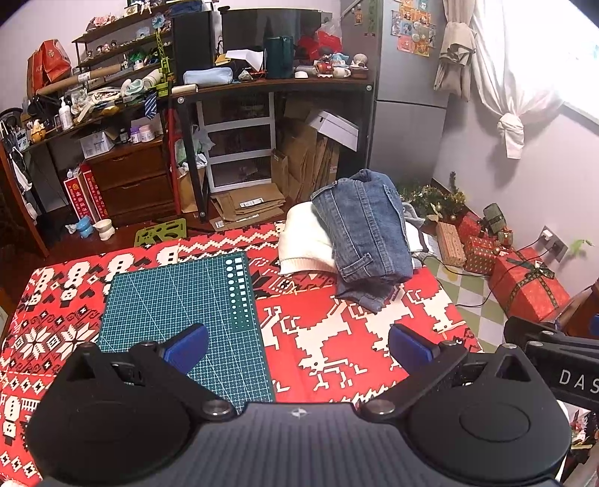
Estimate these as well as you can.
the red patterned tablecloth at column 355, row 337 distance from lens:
0.41 meters.
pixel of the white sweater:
column 306, row 239
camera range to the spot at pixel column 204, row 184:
1.61 meters.
